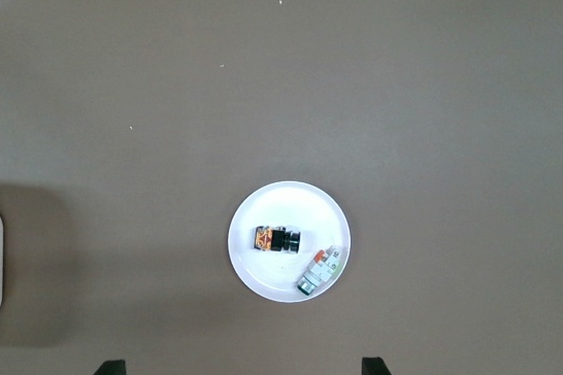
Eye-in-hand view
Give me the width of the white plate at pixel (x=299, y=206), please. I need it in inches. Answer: About 7.3 in.
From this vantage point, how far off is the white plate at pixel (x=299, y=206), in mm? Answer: 614 mm or so.
